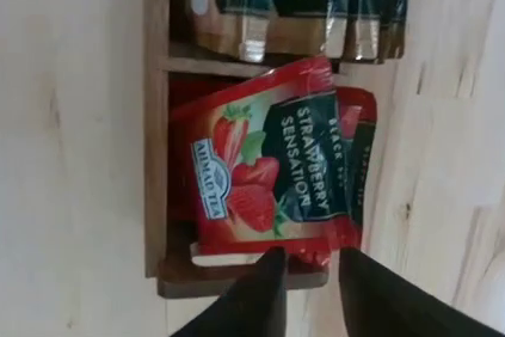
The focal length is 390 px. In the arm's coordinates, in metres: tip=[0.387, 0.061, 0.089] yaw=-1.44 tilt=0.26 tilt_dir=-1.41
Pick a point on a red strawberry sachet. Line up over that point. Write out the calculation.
Red strawberry sachet: at (259, 139)
Spot straight below the gripper: (287, 221)
Gap right in the picture ~ -0.008 m
Gap up in the picture ~ 0.027 m
Picture right, in the arm's axes = (cos(yaw), sin(yaw)) = (cos(-1.44), sin(-1.44)) = (0.130, -0.991)
Picture up, in the arm's axes = (-sin(yaw), cos(yaw)) = (0.991, 0.130)
Move = gap right * picture right + gap up * picture up = -0.008 * (0.130, -0.991) + 0.027 * (0.991, 0.130) = (0.026, 0.011) m
Target = tip + move = (0.387, 0.061) + (0.026, 0.011) = (0.413, 0.072) m
Distance to move = sqrt(0.026**2 + 0.011**2) = 0.028 m
Already lined up (within 0.02 m)? 0.028 >= 0.02, so no
